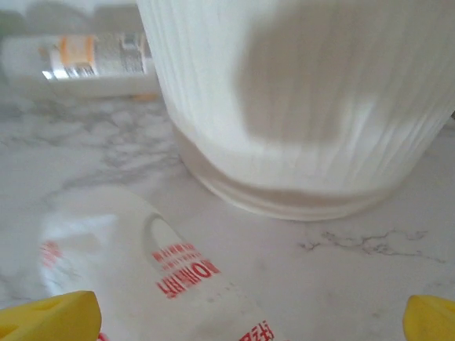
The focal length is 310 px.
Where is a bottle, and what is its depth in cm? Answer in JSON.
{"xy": [48, 67], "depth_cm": 28.4}
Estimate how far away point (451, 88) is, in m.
0.161
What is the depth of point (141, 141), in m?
0.282
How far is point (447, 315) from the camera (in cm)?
7.5
